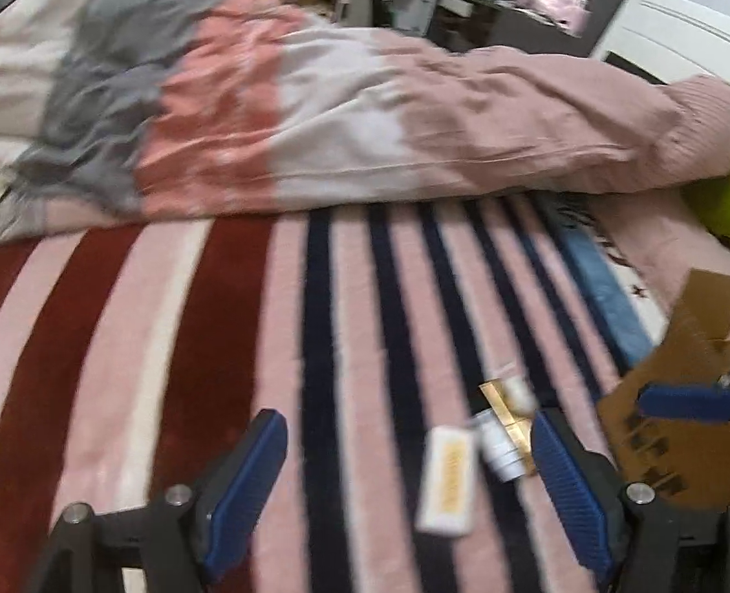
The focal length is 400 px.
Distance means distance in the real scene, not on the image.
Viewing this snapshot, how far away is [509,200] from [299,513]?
52.7 centimetres

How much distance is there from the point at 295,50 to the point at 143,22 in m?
0.23

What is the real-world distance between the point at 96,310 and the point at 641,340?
0.60 metres

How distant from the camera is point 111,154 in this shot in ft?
1.16

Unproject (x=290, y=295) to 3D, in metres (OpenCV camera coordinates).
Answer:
(-0.068, -0.001, 0.358)

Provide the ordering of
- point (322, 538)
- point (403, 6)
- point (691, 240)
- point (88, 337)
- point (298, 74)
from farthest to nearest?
1. point (403, 6)
2. point (691, 240)
3. point (298, 74)
4. point (88, 337)
5. point (322, 538)

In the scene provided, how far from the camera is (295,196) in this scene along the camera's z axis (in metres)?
0.42

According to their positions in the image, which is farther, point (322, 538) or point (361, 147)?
point (361, 147)

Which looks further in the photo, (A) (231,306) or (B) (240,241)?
(B) (240,241)

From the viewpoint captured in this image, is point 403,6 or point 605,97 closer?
point 605,97

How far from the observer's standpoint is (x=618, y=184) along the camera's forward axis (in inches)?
20.56

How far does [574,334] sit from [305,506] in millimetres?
332

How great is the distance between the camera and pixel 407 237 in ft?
1.50

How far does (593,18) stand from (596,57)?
0.16 meters

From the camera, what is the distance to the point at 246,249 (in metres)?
0.39

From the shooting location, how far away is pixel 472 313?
388mm

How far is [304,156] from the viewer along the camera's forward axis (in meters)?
0.41

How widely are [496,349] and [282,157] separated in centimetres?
29.7

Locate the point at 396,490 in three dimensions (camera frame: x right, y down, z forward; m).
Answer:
(0.020, 0.135, 0.253)

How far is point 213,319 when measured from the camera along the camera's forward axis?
0.32 metres

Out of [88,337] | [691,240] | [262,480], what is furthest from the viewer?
[691,240]

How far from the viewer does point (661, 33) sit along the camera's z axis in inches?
30.49

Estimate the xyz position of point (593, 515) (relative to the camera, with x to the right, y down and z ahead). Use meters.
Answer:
(0.047, 0.046, 0.064)
